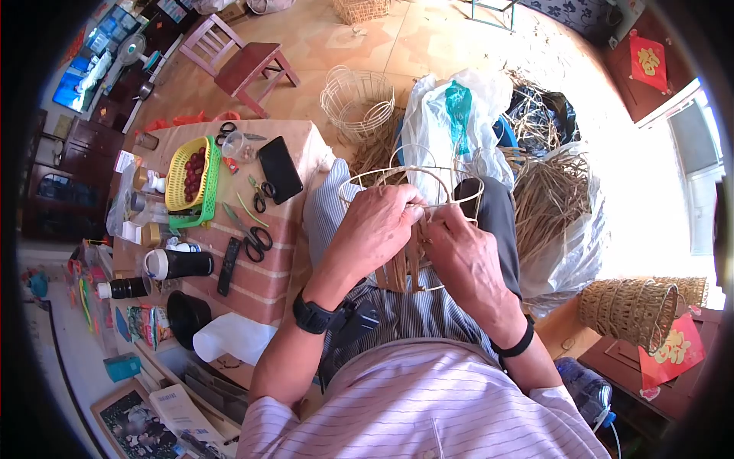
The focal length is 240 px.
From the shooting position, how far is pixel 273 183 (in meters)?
0.494

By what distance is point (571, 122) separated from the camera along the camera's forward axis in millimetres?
736

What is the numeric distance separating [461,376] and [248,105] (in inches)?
48.71

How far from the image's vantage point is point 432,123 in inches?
25.87

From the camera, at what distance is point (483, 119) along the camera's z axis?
691 mm

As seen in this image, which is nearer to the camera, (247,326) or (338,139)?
(247,326)

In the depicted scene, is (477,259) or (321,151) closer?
(477,259)

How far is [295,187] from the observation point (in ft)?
1.596

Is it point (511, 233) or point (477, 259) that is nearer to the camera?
point (477, 259)

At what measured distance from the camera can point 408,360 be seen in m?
0.285

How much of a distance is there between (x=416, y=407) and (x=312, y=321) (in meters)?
0.156

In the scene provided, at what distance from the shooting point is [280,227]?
1.634ft

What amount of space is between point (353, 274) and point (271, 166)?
40.8cm

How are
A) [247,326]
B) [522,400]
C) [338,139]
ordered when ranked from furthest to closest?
[338,139]
[247,326]
[522,400]

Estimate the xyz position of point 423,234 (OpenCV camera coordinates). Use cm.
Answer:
(7.0, 0.0, 32.0)

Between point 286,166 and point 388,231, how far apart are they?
0.366 m

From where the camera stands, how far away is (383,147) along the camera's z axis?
913 mm

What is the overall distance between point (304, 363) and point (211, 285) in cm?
44.3

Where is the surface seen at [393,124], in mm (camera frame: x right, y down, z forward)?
(86, -457, 895)

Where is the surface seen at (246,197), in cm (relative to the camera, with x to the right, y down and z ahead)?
(-30.7, -9.1, 50.9)

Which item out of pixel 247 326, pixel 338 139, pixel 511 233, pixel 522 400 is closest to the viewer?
pixel 522 400

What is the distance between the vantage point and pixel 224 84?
75.5 cm

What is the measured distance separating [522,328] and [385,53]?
128.3 cm
